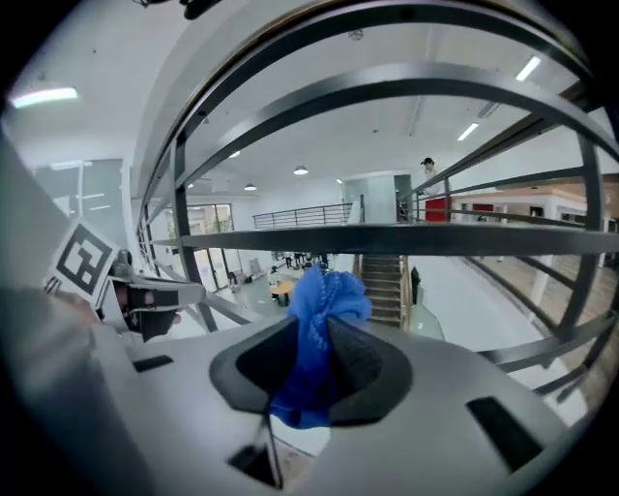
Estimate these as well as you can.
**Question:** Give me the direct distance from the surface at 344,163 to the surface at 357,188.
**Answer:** Approximately 6.6 feet.

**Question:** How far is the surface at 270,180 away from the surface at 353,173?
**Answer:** Approximately 14.5 feet.

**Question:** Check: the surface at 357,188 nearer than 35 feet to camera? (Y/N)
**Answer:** Y.

